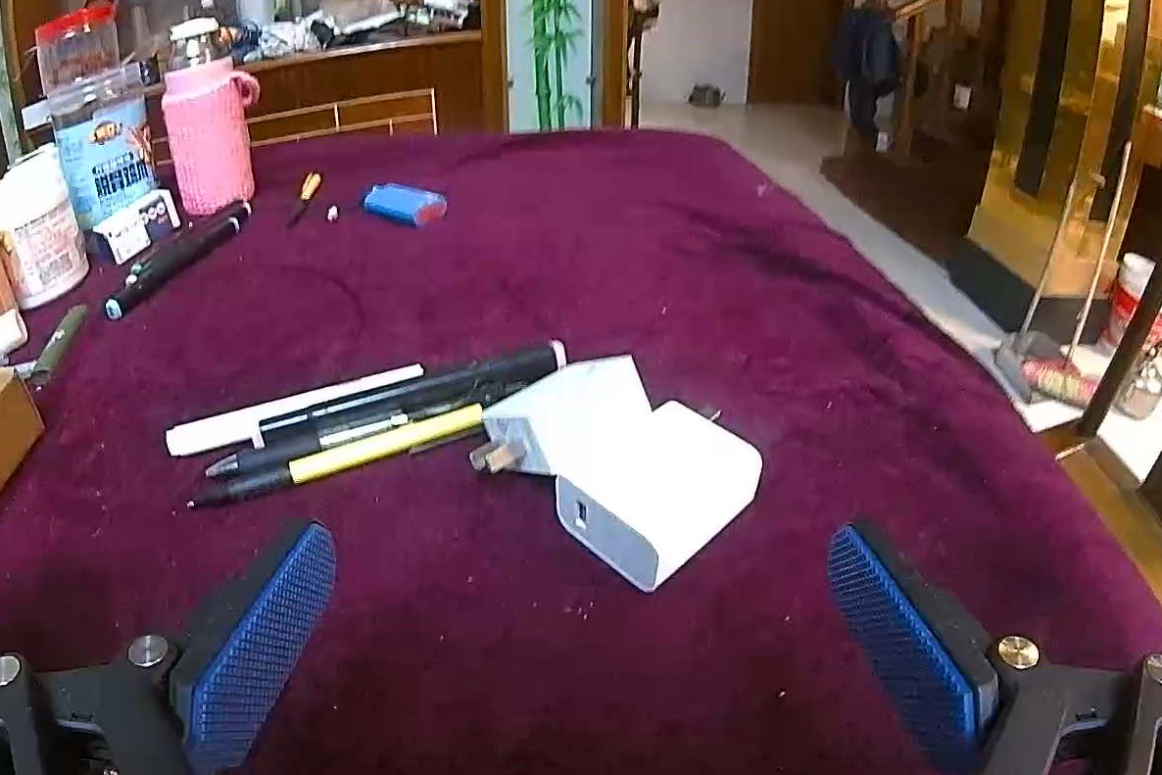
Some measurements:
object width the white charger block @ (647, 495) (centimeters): 6.1
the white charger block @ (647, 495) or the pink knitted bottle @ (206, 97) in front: white charger block
